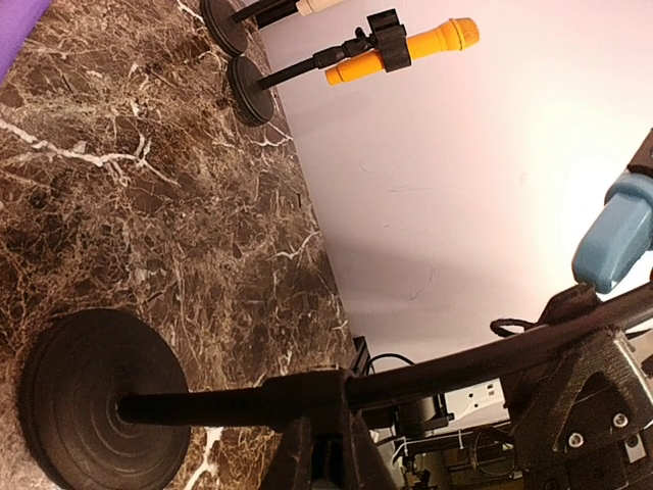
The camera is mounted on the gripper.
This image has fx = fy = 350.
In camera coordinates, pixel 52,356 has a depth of five inches.
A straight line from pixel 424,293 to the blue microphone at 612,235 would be twenty-three inches long.
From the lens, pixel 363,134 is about twenty-six inches away.
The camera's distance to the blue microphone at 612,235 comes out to four inches.
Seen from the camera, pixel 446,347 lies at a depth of twenty-six inches.
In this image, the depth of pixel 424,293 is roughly twenty-six inches.
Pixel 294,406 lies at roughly four inches from the camera.
